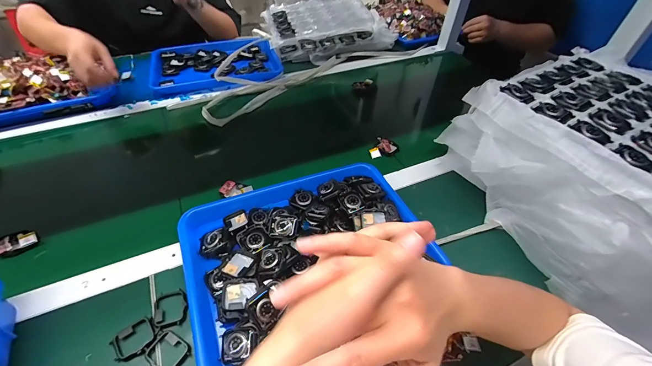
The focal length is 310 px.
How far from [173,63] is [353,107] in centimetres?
109.8

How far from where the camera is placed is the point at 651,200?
329 millimetres

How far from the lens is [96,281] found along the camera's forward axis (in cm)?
41.7

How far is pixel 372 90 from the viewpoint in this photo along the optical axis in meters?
1.54

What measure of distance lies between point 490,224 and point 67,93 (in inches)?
34.62

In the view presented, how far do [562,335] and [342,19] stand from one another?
33.03 inches

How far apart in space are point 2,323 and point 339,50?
828 millimetres

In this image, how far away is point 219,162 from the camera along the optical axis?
1.12m

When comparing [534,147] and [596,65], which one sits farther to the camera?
[596,65]

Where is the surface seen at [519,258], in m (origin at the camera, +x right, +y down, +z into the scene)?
(0.282, 0.110, 0.450)

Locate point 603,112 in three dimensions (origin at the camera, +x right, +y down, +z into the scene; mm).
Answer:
(362, -93, 403)

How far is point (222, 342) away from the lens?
353 millimetres

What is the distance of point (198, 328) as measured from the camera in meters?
0.35

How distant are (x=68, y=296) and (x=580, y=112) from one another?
2.341 ft

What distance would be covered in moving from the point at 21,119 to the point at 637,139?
41.38 inches

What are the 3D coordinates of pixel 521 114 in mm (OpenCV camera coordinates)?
(266, -93, 419)

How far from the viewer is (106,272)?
42.9cm

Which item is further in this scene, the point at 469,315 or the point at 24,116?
the point at 24,116

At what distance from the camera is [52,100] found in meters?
0.66

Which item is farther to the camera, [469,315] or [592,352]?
[592,352]

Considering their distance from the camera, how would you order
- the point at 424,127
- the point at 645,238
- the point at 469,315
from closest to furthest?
the point at 469,315 → the point at 645,238 → the point at 424,127

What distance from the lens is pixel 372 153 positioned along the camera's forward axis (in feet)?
2.00

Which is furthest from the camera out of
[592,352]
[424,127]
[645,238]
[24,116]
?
[424,127]
